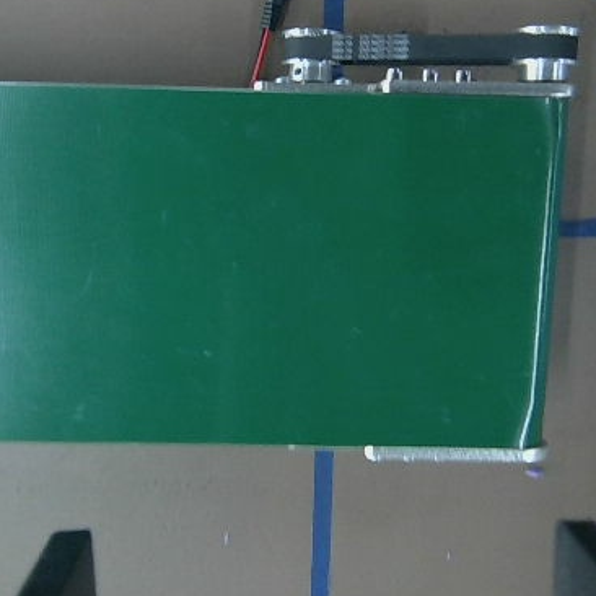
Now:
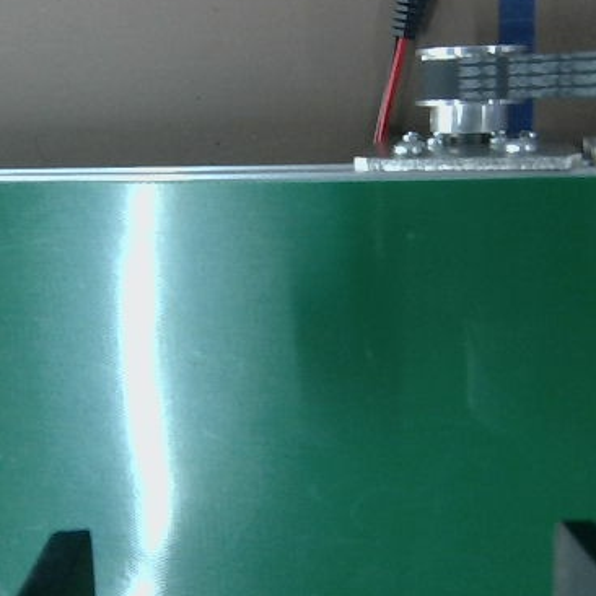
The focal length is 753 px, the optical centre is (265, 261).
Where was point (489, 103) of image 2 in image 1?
[323, 62]
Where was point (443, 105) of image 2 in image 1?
[297, 62]
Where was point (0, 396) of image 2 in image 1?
[11, 233]
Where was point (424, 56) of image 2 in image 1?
[286, 35]
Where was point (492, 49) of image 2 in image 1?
[325, 32]
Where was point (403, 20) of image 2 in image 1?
[268, 18]
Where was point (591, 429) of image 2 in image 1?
[379, 236]
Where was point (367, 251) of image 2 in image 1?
[261, 134]
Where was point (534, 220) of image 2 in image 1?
[351, 118]
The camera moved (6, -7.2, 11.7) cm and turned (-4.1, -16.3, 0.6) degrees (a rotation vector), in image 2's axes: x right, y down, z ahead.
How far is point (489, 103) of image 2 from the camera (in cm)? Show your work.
In image 1: (323, 62)
Lens distortion: small
Without the rotation = (323, 62) rotated by (4.1, 16.3, -0.6) degrees = (551, -14)
Disparity in y = -14 - 103 = -117 px
Pixels from centre = -14 - 261 = -275 px
Depth = (focal length × move down - pixels from centre × move ahead) / disparity = (753 × (-7.2) - (-275) × 11.7) / (-117) = (-5421.6 - (-3217.5)) / (-117) = -2204.1 / (-117) = 18.8 cm
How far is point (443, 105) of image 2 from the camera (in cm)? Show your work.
In image 1: (297, 62)
Lens distortion: small
Without the rotation = (297, 62) rotated by (4.1, 16.3, -0.6) degrees = (521, -12)
Disparity in y = -12 - 105 = -117 px
Pixels from centre = -12 - 261 = -273 px
Depth = (focal length × move down - pixels from centre × move ahead) / disparity = (753 × (-7.2) - (-273) × 11.7) / (-117) = (-5421.6 - (-3194.1)) / (-117) = -2227.5 / (-117) = 19.0 cm
